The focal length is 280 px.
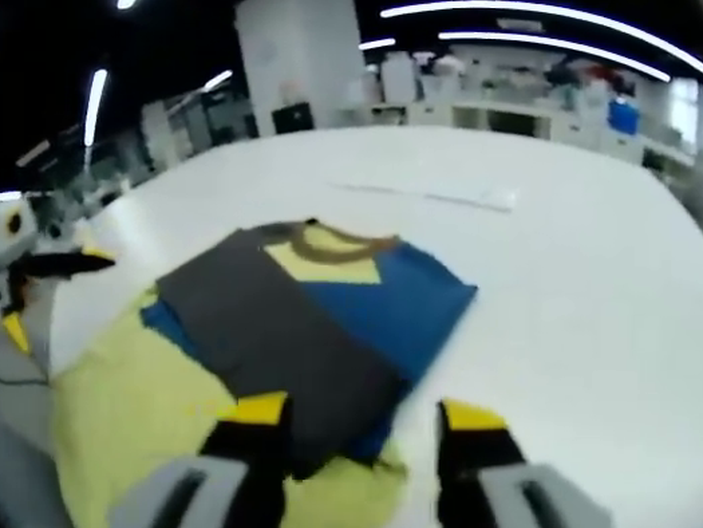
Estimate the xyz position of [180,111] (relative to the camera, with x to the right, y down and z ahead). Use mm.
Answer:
(-3220, -2851, 3979)

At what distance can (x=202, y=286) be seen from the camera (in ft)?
0.92

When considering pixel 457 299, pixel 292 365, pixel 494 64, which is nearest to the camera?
pixel 292 365

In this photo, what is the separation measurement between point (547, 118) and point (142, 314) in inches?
103.40

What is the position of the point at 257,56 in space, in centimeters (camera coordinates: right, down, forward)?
(-102.1, -223.0, 230.2)

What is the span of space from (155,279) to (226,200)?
29.3cm

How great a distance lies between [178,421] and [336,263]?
20.6 centimetres

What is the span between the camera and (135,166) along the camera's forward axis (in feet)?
12.27

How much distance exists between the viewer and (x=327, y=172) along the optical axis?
57.3 cm

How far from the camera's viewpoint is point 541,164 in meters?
0.48

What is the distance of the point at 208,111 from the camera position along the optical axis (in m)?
4.28

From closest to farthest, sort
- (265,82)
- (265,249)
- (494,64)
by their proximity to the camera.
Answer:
1. (265,249)
2. (265,82)
3. (494,64)

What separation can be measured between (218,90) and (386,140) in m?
5.12

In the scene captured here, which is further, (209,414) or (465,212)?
(465,212)

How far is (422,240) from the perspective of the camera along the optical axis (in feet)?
0.98

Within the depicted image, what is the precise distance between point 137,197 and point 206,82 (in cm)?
470.8

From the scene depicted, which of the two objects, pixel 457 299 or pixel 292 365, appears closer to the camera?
pixel 292 365

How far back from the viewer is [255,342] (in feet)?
0.68

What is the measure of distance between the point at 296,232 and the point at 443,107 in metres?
2.12

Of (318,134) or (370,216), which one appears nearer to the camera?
(370,216)

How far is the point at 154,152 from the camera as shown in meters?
3.93

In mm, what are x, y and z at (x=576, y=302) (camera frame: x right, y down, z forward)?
(194, 32, 184)

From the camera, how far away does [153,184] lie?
1147 millimetres
